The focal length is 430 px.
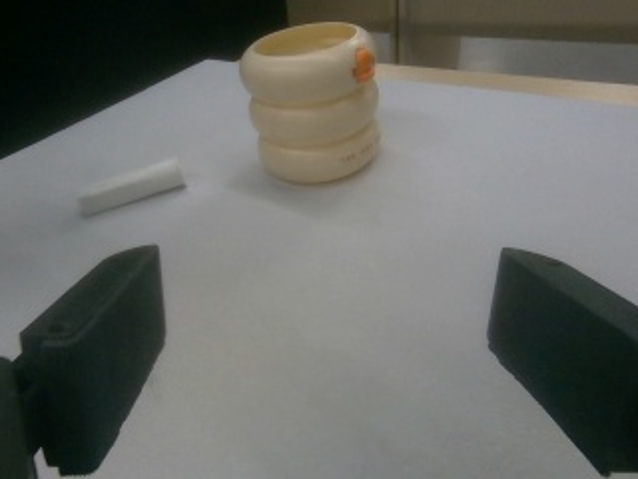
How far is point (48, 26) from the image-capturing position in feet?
1.683

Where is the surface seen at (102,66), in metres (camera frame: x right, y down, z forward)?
(-0.301, -0.240, 0.578)

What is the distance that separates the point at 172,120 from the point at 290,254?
0.987 feet

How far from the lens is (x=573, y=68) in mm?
2233

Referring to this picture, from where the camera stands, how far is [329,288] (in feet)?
0.860

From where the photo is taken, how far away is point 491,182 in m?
0.328

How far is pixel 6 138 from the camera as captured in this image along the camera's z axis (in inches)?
19.88

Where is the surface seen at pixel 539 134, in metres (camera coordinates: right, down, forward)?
(0.182, -0.087, 0.373)

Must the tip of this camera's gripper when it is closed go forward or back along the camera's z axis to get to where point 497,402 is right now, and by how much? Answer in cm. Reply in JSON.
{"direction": "forward", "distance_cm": 8.5}

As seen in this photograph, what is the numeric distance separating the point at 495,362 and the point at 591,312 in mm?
153

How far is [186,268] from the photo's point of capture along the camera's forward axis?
29.0 cm

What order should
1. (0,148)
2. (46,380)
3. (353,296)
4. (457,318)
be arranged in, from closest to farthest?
(46,380) < (457,318) < (353,296) < (0,148)

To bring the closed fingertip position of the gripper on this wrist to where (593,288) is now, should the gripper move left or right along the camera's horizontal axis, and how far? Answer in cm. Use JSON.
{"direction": "right", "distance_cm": 4.8}

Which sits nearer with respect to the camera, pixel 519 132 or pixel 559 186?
pixel 559 186

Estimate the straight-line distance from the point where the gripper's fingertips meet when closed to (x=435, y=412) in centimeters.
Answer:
12.1

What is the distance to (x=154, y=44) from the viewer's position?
24.96 inches

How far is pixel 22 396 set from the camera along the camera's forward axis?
2.27 inches

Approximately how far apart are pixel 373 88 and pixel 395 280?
151mm

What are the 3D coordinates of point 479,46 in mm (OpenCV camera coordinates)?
(833, -1006, 2322)

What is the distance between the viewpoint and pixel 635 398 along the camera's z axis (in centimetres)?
6.7

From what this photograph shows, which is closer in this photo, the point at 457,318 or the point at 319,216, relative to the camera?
the point at 457,318

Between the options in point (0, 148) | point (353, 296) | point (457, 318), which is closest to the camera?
point (457, 318)

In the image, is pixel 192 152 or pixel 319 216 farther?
pixel 192 152

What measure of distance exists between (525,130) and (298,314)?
10.41 inches

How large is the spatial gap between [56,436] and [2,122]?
583mm

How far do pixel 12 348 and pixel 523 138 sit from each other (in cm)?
40.4

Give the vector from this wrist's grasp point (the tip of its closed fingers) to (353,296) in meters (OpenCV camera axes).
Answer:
(0.020, 0.027, 0.143)
